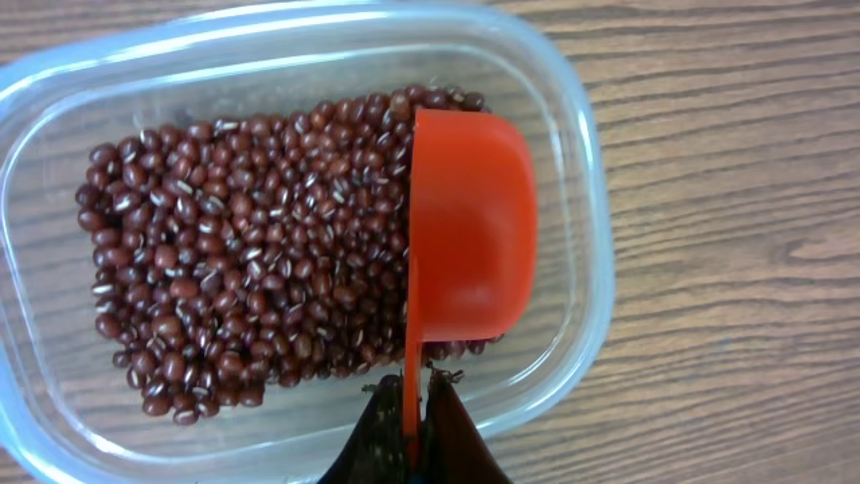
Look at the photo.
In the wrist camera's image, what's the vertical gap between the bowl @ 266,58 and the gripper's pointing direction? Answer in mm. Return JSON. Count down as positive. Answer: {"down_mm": -65}
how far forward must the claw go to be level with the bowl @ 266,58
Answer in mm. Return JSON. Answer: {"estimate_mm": 110}
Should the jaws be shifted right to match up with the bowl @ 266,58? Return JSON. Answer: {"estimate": false}
